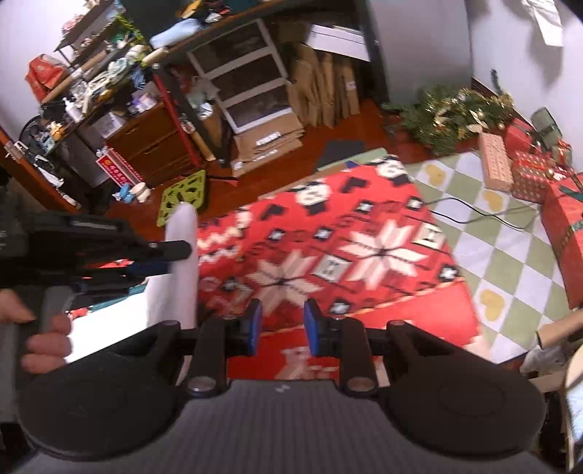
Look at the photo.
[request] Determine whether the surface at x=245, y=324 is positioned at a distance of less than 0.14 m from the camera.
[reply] yes
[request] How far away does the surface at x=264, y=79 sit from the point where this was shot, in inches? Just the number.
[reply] 53.7
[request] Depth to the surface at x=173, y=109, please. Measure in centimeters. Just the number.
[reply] 118.7
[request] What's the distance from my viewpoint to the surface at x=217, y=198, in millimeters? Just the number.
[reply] 1314
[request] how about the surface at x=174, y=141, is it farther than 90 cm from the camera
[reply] yes
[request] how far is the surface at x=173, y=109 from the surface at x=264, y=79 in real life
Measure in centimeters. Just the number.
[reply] 55.4
